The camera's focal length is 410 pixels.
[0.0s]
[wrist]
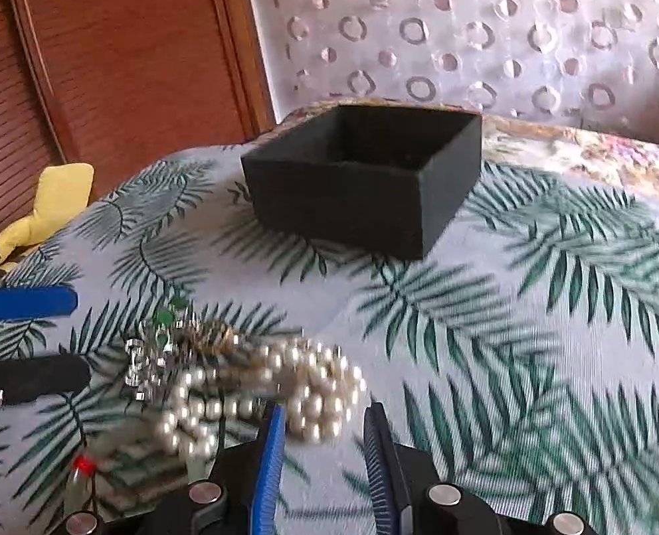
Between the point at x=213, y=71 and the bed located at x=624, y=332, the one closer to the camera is the bed located at x=624, y=332.
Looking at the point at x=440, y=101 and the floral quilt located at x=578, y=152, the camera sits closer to the floral quilt located at x=578, y=152.
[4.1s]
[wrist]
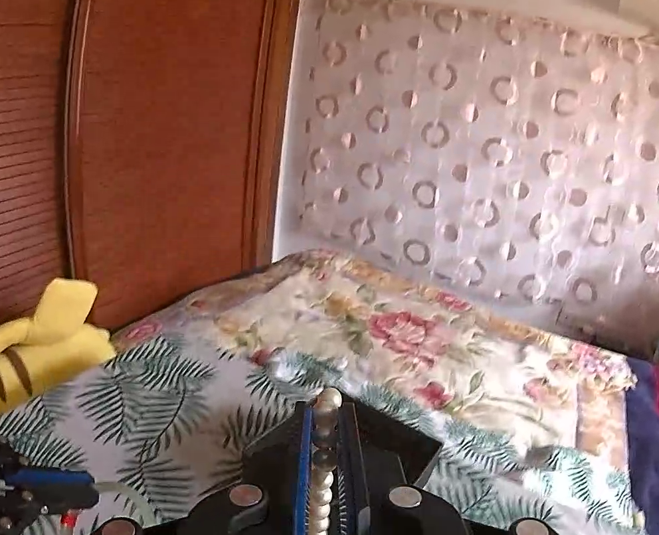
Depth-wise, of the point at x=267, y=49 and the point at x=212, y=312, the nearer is the point at x=212, y=312.
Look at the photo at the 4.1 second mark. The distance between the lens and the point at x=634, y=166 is 1.516 metres.
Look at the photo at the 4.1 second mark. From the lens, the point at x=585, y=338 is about 1.816 metres away.
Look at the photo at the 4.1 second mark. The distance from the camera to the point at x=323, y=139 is 2.285 metres.
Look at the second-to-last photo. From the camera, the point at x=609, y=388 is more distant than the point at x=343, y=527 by 0.022 metres.
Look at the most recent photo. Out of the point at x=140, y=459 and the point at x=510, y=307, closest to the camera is the point at x=140, y=459.
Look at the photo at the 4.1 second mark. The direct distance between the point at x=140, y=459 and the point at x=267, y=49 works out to 1.334 metres.
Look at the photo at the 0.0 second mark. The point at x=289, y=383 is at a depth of 0.162 metres.
